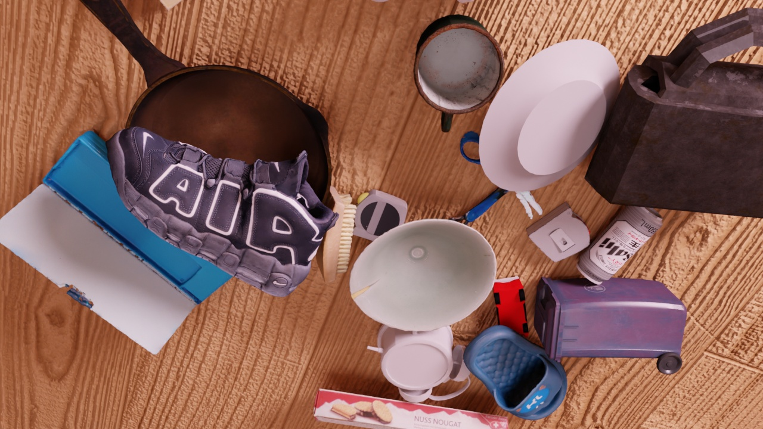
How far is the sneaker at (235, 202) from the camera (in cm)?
56.9
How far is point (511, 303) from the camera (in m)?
0.711
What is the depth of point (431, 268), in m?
0.636
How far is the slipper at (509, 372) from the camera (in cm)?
73.7
